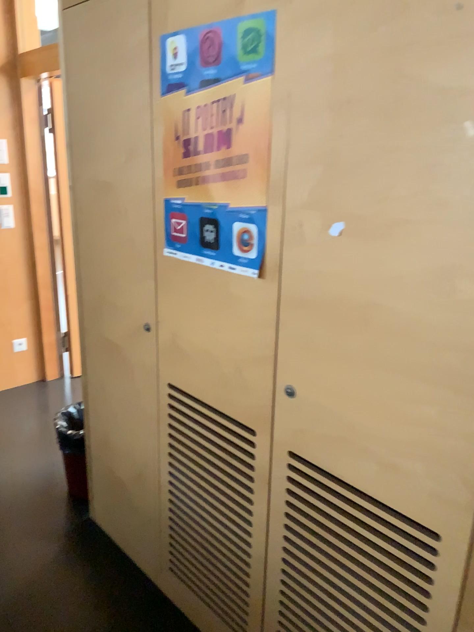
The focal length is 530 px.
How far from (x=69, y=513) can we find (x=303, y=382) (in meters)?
1.63

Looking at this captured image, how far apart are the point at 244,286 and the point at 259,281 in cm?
6

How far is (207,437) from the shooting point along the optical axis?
1.61m

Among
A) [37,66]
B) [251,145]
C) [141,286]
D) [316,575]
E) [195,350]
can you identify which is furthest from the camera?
[37,66]

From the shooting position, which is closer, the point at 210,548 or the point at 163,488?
the point at 210,548

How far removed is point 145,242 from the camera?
1.65m

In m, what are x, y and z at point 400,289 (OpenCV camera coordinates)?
(0.32, -0.04, 1.02)

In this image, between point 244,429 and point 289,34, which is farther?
point 244,429

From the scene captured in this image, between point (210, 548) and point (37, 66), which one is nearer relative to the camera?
point (210, 548)

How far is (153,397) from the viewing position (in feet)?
5.92

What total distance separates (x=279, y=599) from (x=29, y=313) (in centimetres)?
277

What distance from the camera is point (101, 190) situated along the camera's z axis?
5.97 ft

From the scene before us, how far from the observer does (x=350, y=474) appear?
3.95 ft

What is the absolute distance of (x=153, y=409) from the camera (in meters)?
1.82

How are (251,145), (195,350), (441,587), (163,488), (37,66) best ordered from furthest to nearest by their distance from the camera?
(37,66)
(163,488)
(195,350)
(251,145)
(441,587)

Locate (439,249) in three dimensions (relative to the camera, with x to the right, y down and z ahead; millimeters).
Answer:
(367, -108, 949)

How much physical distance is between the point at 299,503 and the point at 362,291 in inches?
24.1

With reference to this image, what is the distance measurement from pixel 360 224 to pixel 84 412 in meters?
1.62

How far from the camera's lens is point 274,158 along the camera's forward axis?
1206mm

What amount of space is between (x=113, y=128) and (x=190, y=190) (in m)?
0.44

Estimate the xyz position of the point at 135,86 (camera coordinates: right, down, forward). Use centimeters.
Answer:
(-30, -66, 156)

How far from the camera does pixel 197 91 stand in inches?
53.3

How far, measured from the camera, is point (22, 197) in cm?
345
